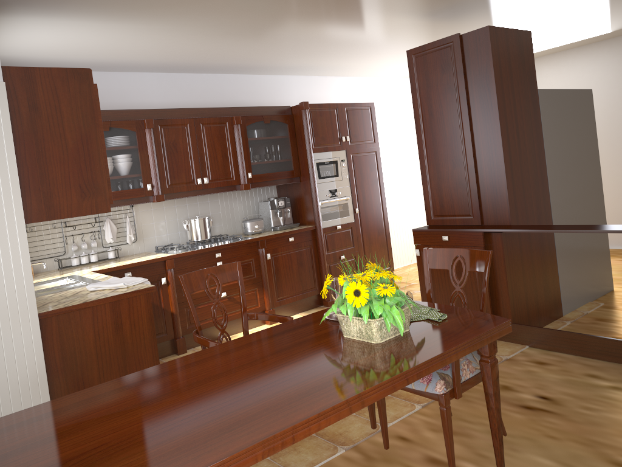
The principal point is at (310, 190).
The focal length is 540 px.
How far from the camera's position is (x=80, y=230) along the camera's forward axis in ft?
14.9

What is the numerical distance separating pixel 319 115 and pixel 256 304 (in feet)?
6.49

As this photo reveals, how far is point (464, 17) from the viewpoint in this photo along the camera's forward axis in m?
4.41

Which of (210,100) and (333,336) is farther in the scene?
(210,100)

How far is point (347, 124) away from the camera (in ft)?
18.7

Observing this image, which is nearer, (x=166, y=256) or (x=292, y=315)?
(x=166, y=256)

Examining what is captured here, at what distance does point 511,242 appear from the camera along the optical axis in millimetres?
3733

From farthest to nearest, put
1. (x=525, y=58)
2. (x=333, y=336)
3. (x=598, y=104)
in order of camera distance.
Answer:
(x=598, y=104) > (x=525, y=58) > (x=333, y=336)

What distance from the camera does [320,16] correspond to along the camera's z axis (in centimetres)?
387

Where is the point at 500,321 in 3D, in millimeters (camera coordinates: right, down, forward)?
(633, 440, 1798)

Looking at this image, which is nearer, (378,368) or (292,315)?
(378,368)

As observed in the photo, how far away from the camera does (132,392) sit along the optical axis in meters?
1.57

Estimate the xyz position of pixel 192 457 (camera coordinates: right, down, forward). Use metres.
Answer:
(-0.25, 0.57, 1.15)

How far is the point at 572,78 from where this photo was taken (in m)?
6.59

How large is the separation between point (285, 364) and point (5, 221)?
63.7 inches

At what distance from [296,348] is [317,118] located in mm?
3870

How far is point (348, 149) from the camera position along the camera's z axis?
569 cm

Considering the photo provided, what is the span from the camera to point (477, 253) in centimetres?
217

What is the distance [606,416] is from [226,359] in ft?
6.42

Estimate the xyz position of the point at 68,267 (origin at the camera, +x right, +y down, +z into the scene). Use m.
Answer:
(-1.97, 0.63, 4.38)

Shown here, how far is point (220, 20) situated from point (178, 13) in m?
0.35

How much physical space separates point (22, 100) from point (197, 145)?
2.11 m

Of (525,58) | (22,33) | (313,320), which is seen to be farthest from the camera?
(525,58)
